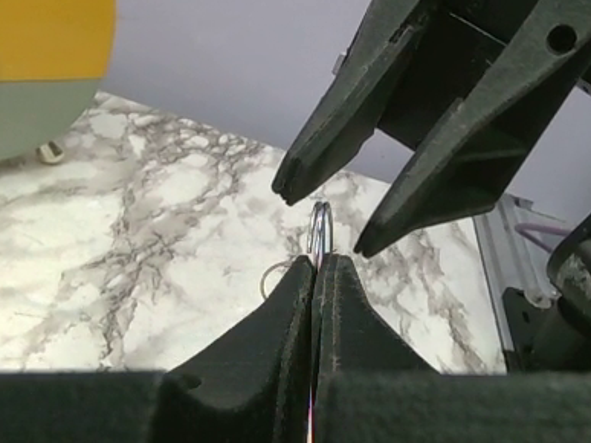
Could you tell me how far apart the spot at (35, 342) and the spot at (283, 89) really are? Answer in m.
About 0.432 m apart.
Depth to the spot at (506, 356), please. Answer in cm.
I'd say 52.7 cm.
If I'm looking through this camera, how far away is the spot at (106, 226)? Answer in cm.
Approximately 52.6 cm.
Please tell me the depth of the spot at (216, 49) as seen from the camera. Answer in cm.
Roughly 71.9 cm from the viewpoint.
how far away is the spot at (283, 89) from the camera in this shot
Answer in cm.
Looks like 73.5 cm.
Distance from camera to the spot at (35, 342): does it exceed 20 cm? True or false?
True.
